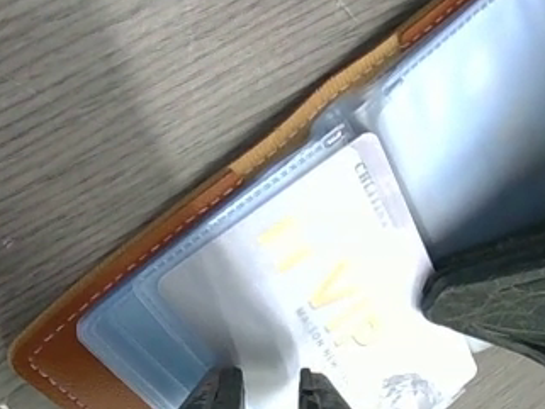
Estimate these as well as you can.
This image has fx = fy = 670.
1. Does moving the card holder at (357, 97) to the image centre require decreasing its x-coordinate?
Yes
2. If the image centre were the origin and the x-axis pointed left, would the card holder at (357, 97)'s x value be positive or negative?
Negative
